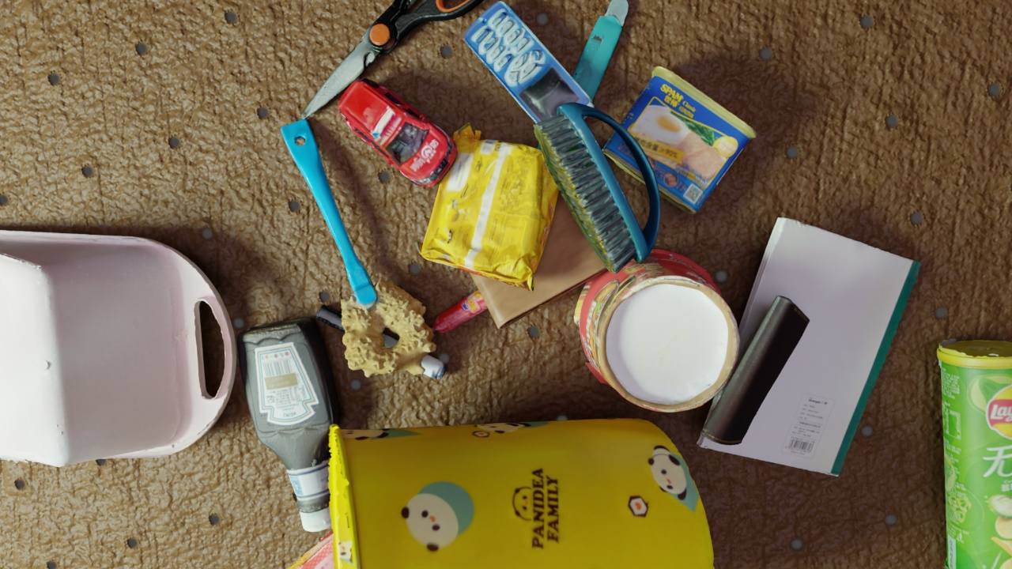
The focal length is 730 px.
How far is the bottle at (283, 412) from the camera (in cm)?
67.2
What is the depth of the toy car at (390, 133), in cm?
62.0
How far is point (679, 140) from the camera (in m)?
0.590
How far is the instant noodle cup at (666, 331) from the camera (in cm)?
61.1
